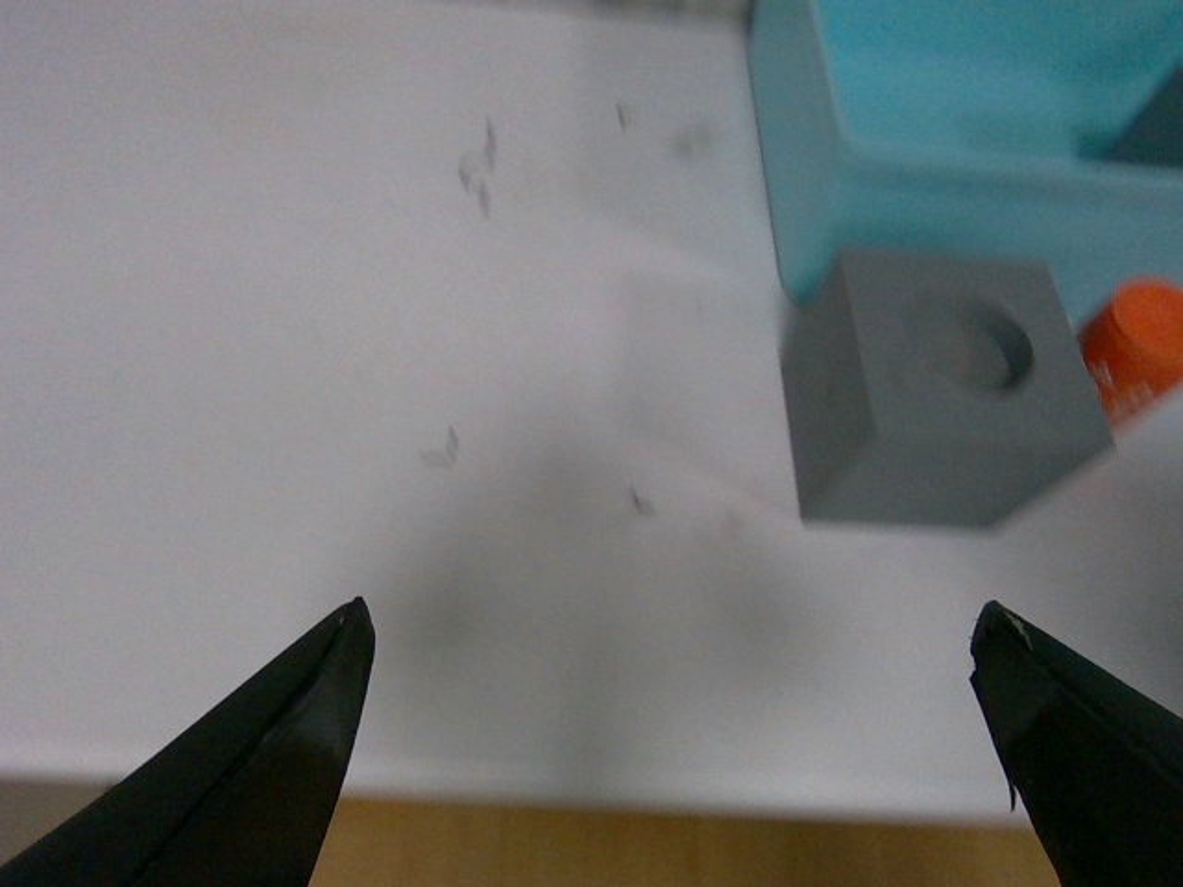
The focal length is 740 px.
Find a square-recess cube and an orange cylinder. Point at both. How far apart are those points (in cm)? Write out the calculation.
Square-recess cube: at (943, 401), depth ≈ 26.5 cm
Orange cylinder: at (1132, 346), depth ≈ 28.7 cm
Offset across the image ≈ 8.8 cm
Depth offset = 28.7 - 26.5 = 2.2 cm
Distance = √(offset across the image² + depth offset²) = √(8.8² + 2.2²) = 9.1 cm
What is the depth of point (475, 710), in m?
0.278
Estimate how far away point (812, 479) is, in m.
0.316
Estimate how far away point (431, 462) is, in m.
0.327
